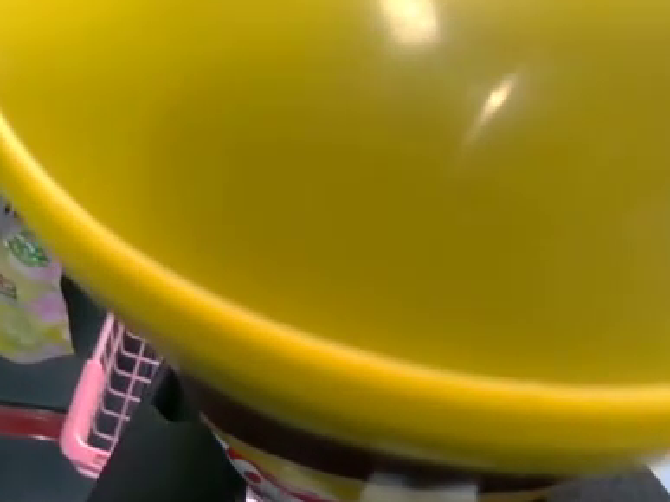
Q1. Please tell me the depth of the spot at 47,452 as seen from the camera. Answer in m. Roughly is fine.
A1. About 0.93 metres.

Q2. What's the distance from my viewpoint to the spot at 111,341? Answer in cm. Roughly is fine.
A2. About 47 centimetres.

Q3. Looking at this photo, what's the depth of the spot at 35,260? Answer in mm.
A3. About 514 millimetres.

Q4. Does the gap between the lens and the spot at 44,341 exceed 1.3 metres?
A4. No.

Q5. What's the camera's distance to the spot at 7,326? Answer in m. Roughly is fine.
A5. About 0.58 metres.

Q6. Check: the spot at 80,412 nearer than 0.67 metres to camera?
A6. Yes.

